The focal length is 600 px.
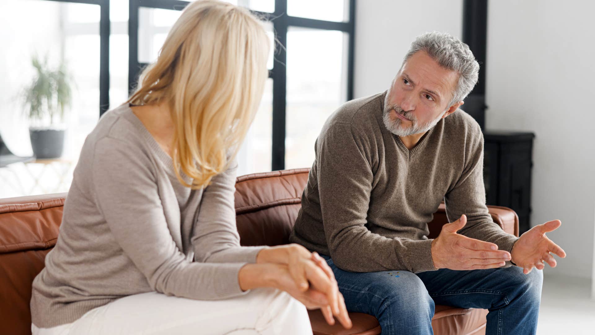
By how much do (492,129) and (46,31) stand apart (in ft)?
9.40

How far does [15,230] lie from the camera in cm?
160

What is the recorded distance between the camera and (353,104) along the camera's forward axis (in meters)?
2.02

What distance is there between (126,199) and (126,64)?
1.97 meters

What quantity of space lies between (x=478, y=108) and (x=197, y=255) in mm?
3084

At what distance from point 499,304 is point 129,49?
2130mm

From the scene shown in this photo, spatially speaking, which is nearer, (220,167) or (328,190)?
(220,167)

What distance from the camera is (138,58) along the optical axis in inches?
122

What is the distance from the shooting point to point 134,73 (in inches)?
121

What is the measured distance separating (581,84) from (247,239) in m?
2.71

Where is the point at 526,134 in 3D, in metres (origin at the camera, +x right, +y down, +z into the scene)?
(1.48, -0.21, 3.91)

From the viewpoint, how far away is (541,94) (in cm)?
399

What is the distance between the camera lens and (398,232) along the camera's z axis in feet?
6.59

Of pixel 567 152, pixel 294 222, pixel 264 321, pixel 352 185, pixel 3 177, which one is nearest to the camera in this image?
pixel 264 321

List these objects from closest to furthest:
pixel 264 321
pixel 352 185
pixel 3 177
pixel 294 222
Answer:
1. pixel 264 321
2. pixel 352 185
3. pixel 294 222
4. pixel 3 177

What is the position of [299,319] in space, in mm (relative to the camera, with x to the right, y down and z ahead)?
(5, 314, 1252)

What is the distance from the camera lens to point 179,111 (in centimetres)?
130

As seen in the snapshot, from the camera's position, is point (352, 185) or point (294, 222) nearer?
point (352, 185)

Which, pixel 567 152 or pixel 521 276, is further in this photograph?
pixel 567 152

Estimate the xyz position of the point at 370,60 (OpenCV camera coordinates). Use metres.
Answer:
(0.54, -0.78, 4.45)

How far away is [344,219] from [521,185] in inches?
98.1

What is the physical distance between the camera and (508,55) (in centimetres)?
410

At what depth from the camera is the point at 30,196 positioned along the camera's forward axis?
1815mm
